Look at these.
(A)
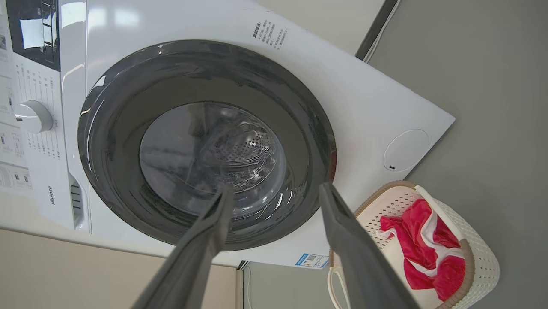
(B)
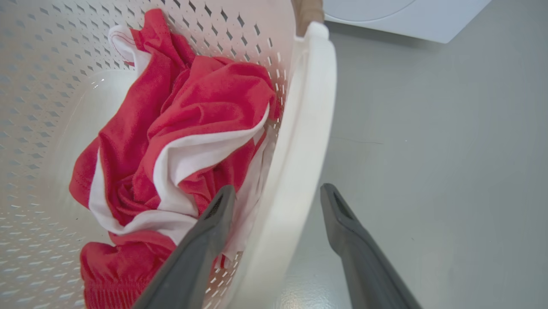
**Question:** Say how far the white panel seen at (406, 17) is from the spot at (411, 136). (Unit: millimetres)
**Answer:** 110

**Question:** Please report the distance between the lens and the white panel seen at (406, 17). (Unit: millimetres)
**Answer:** 188

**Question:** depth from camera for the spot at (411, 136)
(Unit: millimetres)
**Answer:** 195

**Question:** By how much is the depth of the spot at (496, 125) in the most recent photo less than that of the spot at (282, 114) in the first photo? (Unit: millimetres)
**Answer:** 203

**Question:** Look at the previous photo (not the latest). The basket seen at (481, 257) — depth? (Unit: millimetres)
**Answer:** 287

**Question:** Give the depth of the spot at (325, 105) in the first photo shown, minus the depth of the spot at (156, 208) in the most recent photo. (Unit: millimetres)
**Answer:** 278

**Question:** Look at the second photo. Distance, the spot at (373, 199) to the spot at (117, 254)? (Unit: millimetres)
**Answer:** 196

